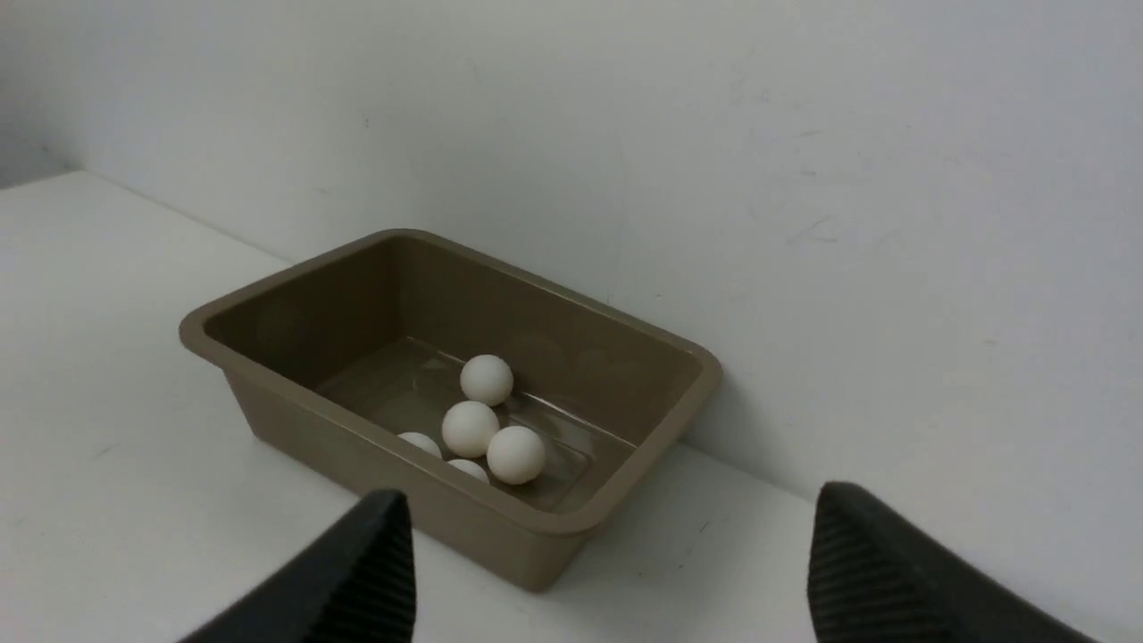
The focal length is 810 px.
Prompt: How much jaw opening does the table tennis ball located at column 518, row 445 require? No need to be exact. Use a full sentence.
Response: The table tennis ball located at column 518, row 445 is roughly 40 mm across.

